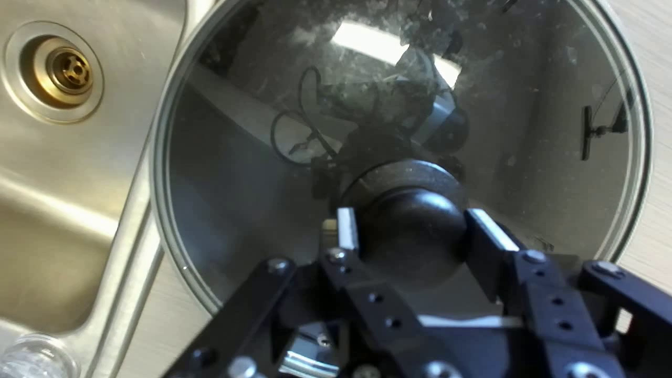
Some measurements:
Q: what depth is the lid at (252, 172) at
A: 21.3cm
Q: what depth is the surface at (168, 59) at
A: 42.2cm
Q: what depth is the surface at (389, 191) at
A: 16.0cm
Q: what depth is the surface at (87, 135) at
A: 45.4cm
